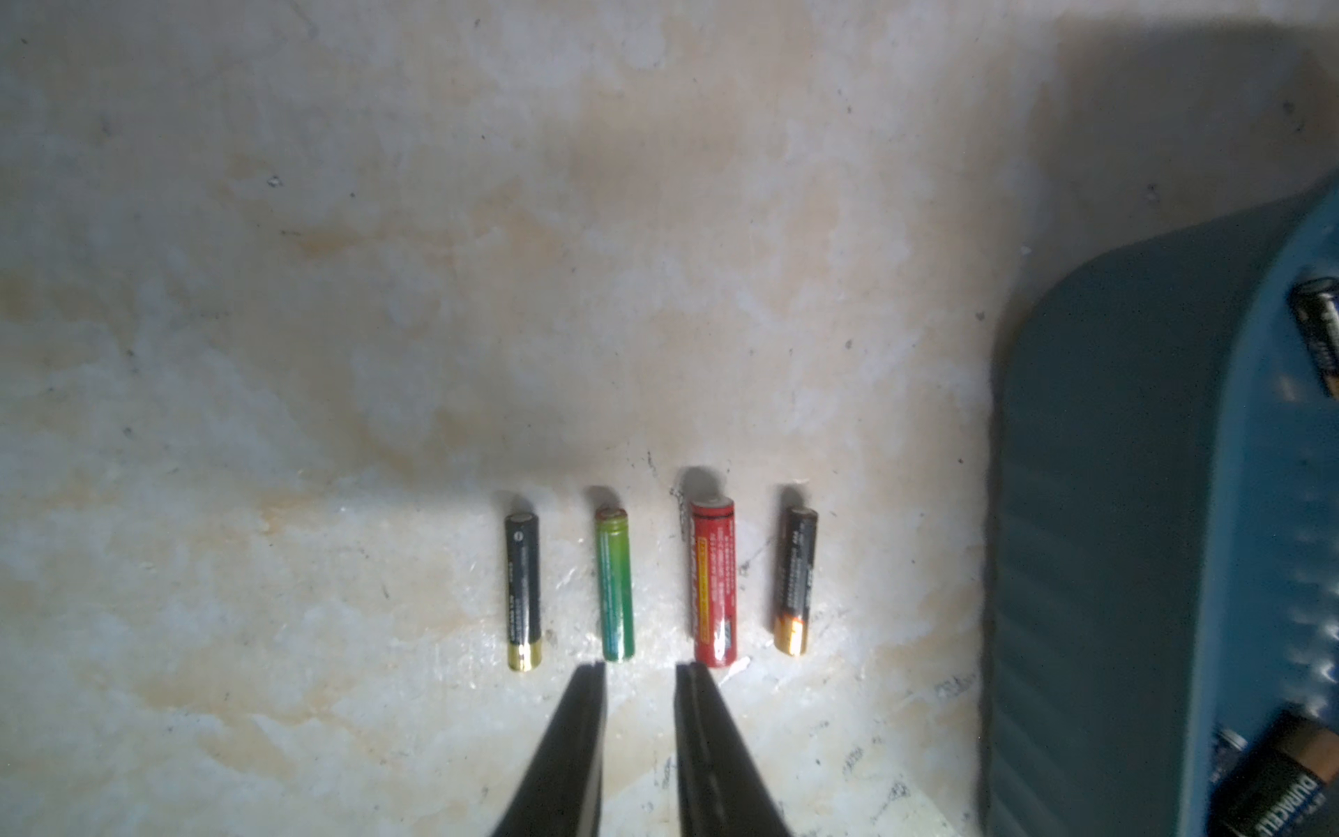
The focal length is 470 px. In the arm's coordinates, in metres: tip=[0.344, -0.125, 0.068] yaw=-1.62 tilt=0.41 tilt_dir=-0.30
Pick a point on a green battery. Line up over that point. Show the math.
Green battery: at (611, 518)
Going straight down, the gripper lands at: (636, 585)
Offset right in the image: about -0.008 m
Offset up in the image: about 0.021 m
Image right, in the arm's axes = (cos(yaw), sin(yaw)) = (cos(-1.62), sin(-1.62)) = (-0.049, -0.999)
Image up, in the arm's axes = (-sin(yaw), cos(yaw)) = (0.999, -0.049)
Move = offset right * image right + offset up * image up = -0.008 * (-0.049, -0.999) + 0.021 * (0.999, -0.049) = (0.021, 0.007) m
Goal = tip + move = (0.344, -0.125) + (0.021, 0.007) = (0.365, -0.118) m
Length of the move = sqrt(0.021^2 + 0.007^2) = 0.022 m
Lined up before moving (within 0.02 m)? 0.022 >= 0.02, so no
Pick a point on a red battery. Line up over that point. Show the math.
Red battery: at (713, 513)
Going straight down, the gripper lands at: (636, 585)
Offset right in the image: about 0.021 m
Offset up in the image: about 0.022 m
Image right, in the arm's axes = (cos(yaw), sin(yaw)) = (cos(-1.62), sin(-1.62)) = (-0.049, -0.999)
Image up, in the arm's axes = (-sin(yaw), cos(yaw)) = (0.999, -0.049)
Move = offset right * image right + offset up * image up = 0.021 * (-0.049, -0.999) + 0.022 * (0.999, -0.049) = (0.021, -0.022) m
Goal = tip + move = (0.344, -0.125) + (0.021, -0.022) = (0.365, -0.147) m
Length of the move = sqrt(0.021^2 + (-0.022)^2) = 0.030 m
Lined up before moving (within 0.02 m)? 0.030 >= 0.02, so no
